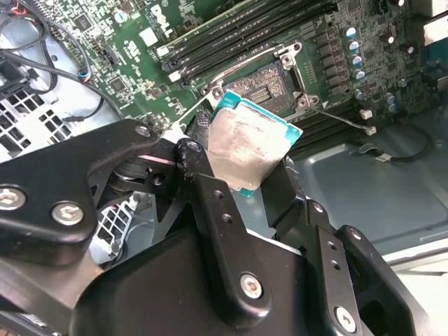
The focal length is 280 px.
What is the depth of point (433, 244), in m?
0.179
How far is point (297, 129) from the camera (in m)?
0.140
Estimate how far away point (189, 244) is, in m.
0.073
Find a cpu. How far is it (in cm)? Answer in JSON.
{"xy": [248, 150], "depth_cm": 14.4}
